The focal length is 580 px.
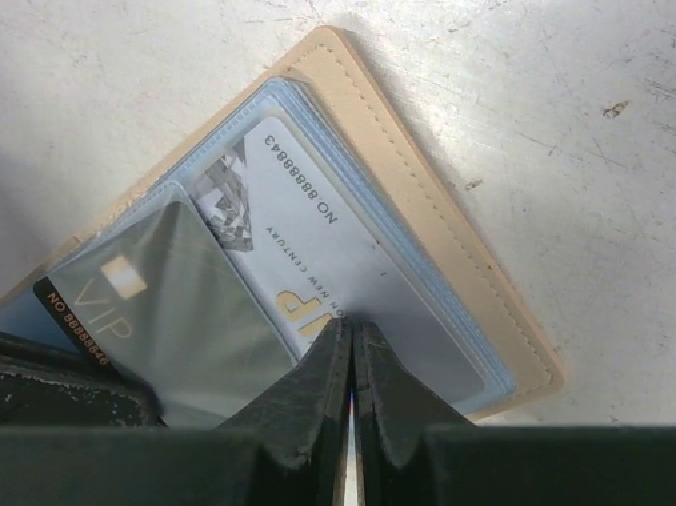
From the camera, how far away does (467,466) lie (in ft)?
0.101

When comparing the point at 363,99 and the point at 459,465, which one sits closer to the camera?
the point at 459,465

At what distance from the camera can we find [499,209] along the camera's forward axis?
0.439 ft

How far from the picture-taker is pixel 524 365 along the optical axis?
14.2 cm

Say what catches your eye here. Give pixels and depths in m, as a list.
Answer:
- pale card (322,248): 0.143 m
- dark grey card (175,301): 0.162 m
- tan holder (470,301): 0.139 m

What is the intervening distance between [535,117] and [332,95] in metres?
0.046

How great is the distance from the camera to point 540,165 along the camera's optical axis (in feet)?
0.417

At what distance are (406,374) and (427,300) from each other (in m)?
0.041

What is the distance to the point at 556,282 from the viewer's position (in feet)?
0.445

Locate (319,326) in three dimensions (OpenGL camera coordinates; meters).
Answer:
(-0.005, -0.019, -0.151)

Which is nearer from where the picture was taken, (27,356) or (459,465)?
(459,465)

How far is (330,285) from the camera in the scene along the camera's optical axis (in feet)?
0.478

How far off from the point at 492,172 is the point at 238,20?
0.071 metres

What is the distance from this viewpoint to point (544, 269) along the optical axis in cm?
13.5

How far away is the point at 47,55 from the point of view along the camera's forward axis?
16.4 centimetres

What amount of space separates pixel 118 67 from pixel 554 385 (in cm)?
14.1

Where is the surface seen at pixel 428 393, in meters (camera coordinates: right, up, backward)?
(0.015, -0.023, -0.092)

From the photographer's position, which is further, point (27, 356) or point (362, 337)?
point (27, 356)
